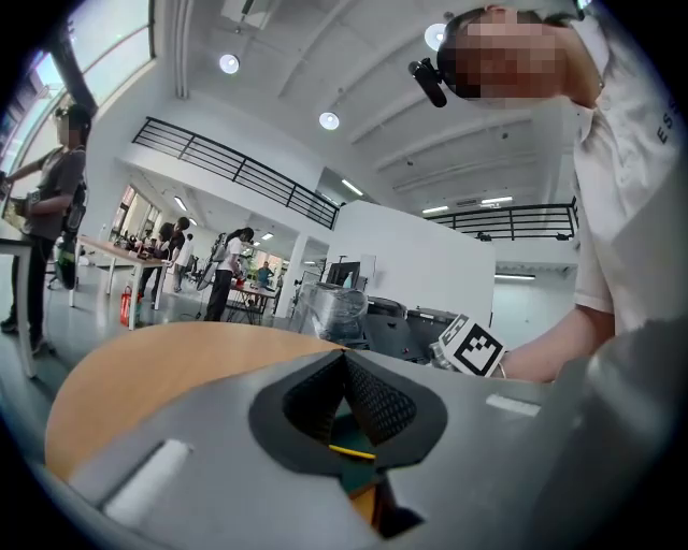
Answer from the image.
Prompt: Less than 4.8 meters from the camera: is that where the spot at pixel (406, 288) is? (yes/no)
Response: Yes

Prompt: Camera distance of the spot at pixel (470, 187)? I need it in meters.
Response: 4.86 meters

Prompt: Which is the far one, the spot at pixel (411, 131) or the spot at pixel (215, 300)?
Response: The spot at pixel (411, 131)

Prompt: If I'm looking through this camera, how far away is the spot at pixel (446, 276)? I need it in meters.
Response: 2.06 meters

Prompt: Camera-to-spot at pixel (368, 211) range? I need it in meters.
Response: 3.78 meters

